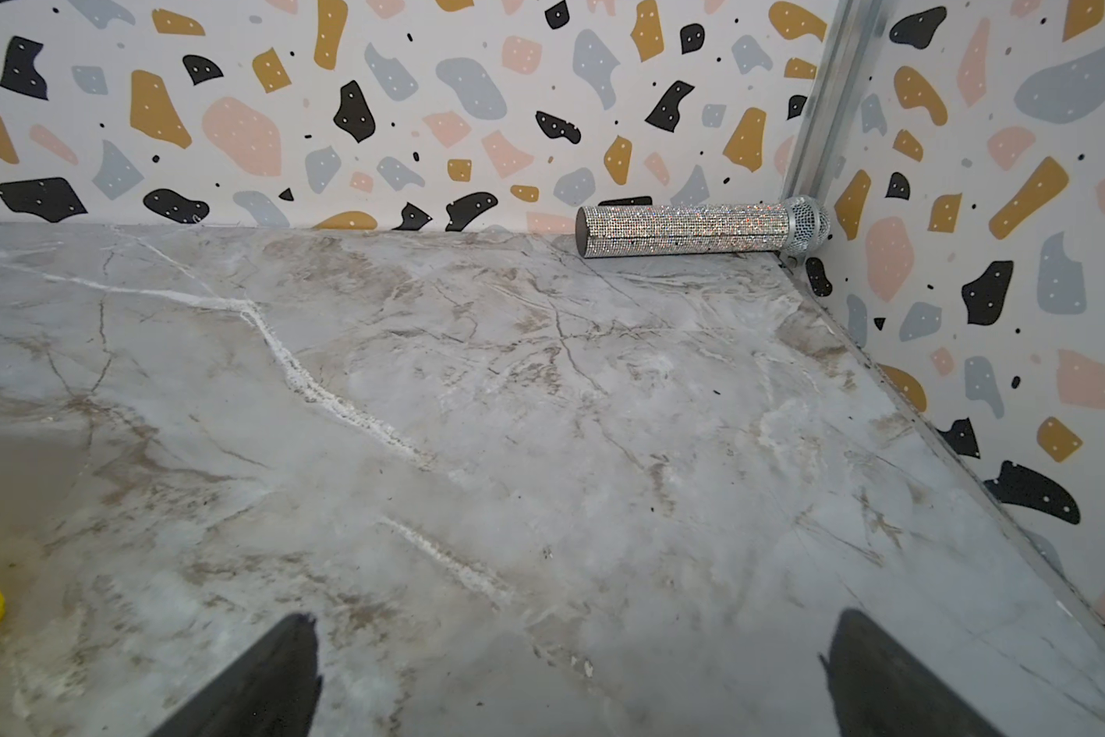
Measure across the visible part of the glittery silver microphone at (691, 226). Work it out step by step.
Physical size ≈ 22.3 cm
Edge pixels: (575, 228), (829, 225)
Size in pixels = √((829 − 575)² + (228 − 225)²) = 254 px
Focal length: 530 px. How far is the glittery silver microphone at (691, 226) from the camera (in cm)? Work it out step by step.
Distance = focal length × physical size / size in pixels = 530 × 22.3 / 254 = 46.5 cm
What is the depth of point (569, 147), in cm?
47.0
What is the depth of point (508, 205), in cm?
49.0
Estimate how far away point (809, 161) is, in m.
0.476
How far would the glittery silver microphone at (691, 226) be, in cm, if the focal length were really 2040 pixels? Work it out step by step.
Distance = focal length × physical size / size in pixels = 2040 × 22.3 / 254 = 179.1 cm
